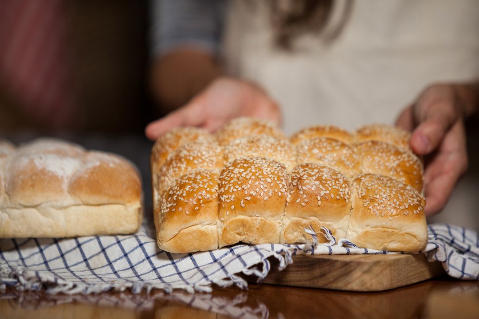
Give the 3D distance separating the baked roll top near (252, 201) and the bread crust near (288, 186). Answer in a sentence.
The distance separating the baked roll top near (252, 201) and the bread crust near (288, 186) is roughly 0.039 metres.
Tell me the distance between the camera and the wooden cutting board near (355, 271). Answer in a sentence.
The wooden cutting board near (355, 271) has a depth from the camera of 0.563 metres.
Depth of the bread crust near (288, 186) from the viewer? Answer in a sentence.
The scene depth at the bread crust near (288, 186) is 0.591 metres.
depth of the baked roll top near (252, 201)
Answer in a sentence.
The depth of the baked roll top near (252, 201) is 0.575 metres.
